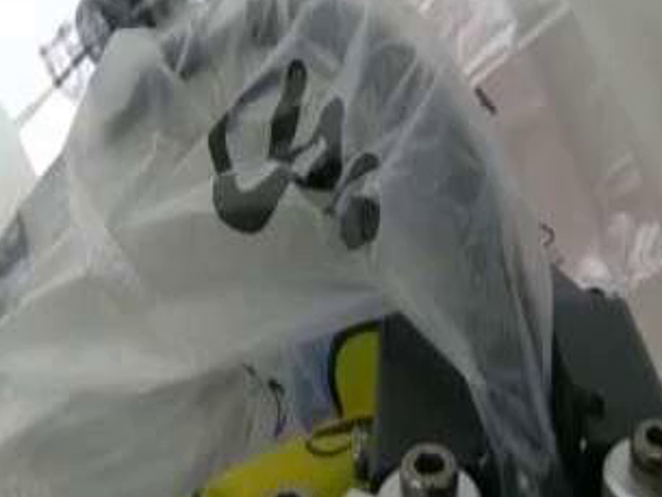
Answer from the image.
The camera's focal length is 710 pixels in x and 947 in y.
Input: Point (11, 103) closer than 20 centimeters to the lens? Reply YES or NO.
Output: NO
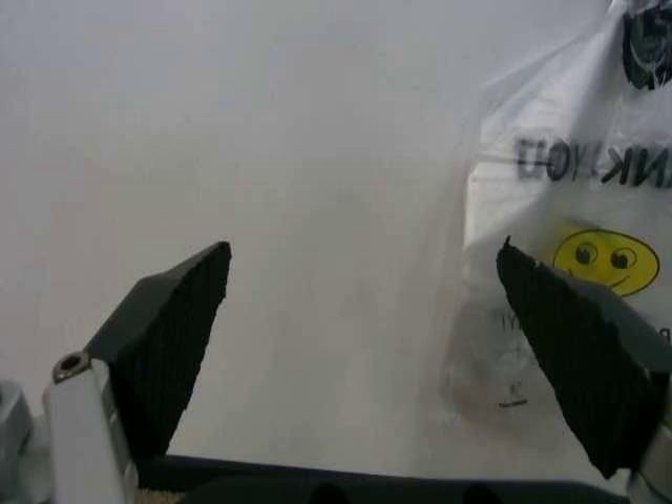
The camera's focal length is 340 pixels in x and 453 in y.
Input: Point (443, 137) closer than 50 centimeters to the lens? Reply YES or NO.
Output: YES
